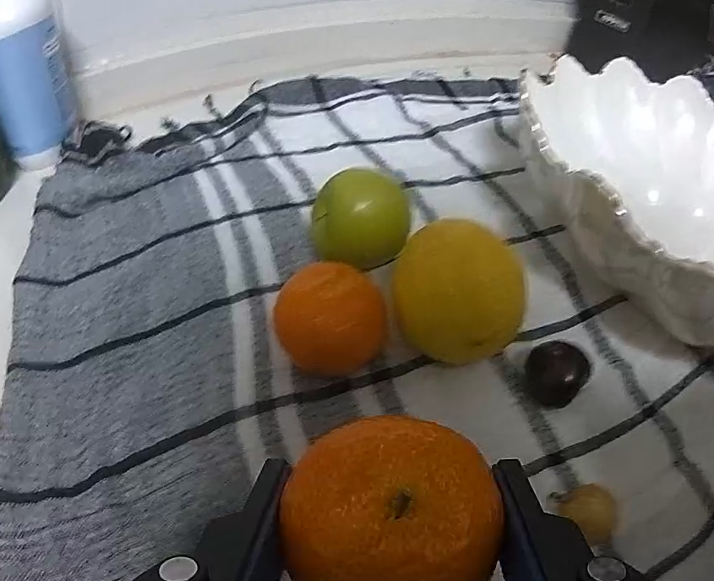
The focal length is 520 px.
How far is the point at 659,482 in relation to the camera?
17.3 cm

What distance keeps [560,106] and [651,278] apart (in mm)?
164

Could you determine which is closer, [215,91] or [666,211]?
[666,211]

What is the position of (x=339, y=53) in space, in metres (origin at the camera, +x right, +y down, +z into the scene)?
(-0.019, -0.216, 0.441)

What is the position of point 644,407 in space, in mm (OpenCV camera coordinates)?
(126, 49, 200)

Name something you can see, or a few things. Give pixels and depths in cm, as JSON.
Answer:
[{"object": "tiny yellow fruit", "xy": [592, 510], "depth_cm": 15.0}, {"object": "dark plum", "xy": [556, 368], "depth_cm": 19.3}, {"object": "green apple", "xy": [362, 216], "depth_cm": 22.9}, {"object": "pump bottle", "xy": [22, 53], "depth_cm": 27.1}, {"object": "checked cloth", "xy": [128, 408], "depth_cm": 19.4}, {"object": "big yellow citrus", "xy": [459, 290], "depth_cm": 18.7}]

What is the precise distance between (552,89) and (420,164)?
10.0 cm

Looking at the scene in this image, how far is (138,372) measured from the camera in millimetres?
208

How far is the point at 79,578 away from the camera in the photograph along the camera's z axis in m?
0.144

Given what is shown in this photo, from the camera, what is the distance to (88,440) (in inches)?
7.18

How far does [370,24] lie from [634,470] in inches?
16.44

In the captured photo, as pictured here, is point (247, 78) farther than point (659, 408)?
Yes

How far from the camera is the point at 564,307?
242mm

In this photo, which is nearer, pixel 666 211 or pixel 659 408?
pixel 659 408

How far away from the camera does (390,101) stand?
0.383 m

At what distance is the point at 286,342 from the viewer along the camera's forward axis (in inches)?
7.74

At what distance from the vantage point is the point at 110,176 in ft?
0.991

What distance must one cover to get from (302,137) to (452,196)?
11.6cm
